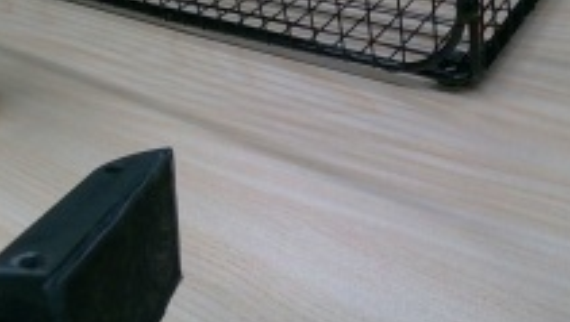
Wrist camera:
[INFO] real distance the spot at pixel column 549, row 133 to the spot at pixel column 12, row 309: 6.7 inches
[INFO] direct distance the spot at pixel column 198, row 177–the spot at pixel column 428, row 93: 3.5 inches
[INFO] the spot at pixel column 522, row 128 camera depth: 7.5 inches
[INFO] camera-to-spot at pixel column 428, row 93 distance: 8.5 inches
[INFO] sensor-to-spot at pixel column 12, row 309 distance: 2.5 inches
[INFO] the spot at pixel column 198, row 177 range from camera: 8.1 inches
